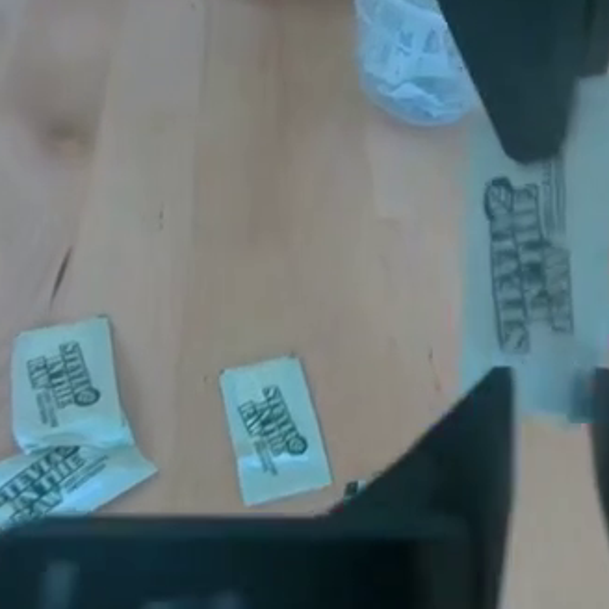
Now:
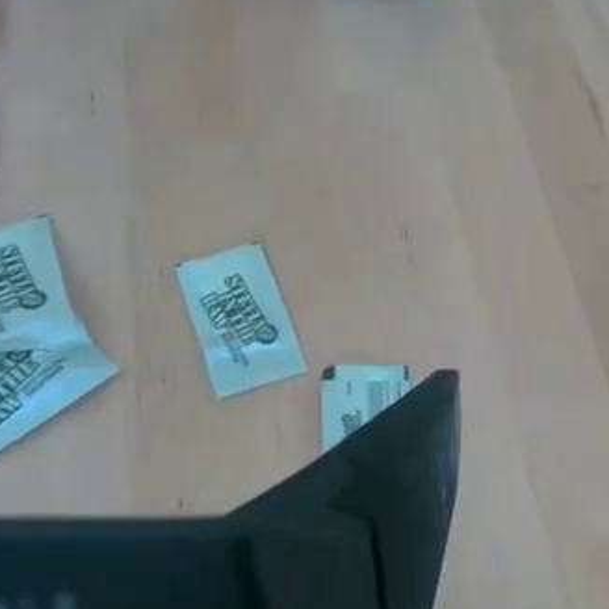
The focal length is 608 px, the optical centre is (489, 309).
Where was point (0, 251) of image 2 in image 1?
[63, 347]
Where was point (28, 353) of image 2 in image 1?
[76, 449]
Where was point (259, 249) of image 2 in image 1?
[297, 362]
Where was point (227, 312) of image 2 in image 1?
[262, 421]
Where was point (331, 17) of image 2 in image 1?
[379, 151]
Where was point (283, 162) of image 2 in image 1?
[325, 281]
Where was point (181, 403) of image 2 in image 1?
[210, 509]
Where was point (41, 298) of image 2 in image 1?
[95, 395]
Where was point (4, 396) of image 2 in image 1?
[47, 490]
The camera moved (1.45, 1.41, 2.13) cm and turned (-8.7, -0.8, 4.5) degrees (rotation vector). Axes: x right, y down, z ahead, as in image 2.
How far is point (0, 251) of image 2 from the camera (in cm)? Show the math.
In image 1: (63, 347)
Lens distortion: too large to triangulate
Depth by eye: about 23.0 cm
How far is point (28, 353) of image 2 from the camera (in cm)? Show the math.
In image 1: (76, 449)
Lens distortion: too large to triangulate
Depth by eye: about 21.3 cm
